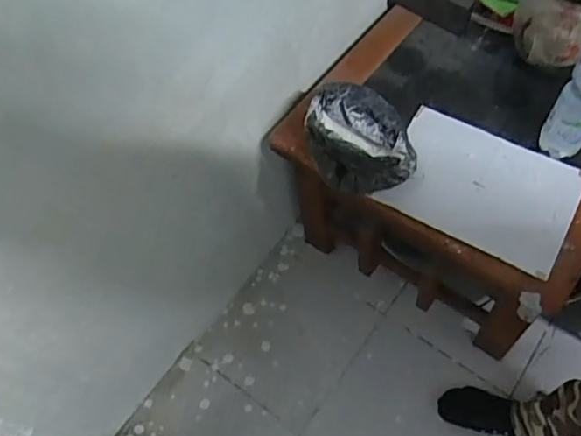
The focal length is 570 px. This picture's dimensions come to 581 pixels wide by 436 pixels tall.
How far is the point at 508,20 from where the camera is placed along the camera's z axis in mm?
969

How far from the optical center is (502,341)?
99.4 centimetres

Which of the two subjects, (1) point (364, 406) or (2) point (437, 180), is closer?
(2) point (437, 180)

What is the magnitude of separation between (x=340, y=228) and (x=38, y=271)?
19.65 inches

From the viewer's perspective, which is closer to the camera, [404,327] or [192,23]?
[192,23]

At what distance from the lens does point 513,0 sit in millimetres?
967

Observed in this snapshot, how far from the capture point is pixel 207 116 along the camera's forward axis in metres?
0.775

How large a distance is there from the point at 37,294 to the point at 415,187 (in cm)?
51.3

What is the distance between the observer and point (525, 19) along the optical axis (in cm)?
89.6

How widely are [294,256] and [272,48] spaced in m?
0.494

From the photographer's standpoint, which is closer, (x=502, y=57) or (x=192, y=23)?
(x=192, y=23)

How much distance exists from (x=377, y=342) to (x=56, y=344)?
569 millimetres

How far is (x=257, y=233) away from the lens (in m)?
1.089

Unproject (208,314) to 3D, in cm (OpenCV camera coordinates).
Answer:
(-15.6, 18.7, 113.0)

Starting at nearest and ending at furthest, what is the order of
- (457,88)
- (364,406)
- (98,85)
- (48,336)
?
(98,85), (48,336), (457,88), (364,406)

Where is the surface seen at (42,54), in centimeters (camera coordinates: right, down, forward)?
(-21.9, -14.5, 52.9)

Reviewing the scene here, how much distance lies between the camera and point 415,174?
2.727 feet

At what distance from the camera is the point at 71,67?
56.4cm

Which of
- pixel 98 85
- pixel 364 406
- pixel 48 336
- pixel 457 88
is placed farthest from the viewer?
pixel 364 406

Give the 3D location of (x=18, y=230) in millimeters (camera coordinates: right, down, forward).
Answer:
(-284, 13, 631)

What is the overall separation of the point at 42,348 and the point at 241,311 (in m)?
0.446

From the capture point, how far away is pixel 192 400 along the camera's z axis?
107.7 centimetres

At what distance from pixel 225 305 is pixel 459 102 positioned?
58.8 centimetres
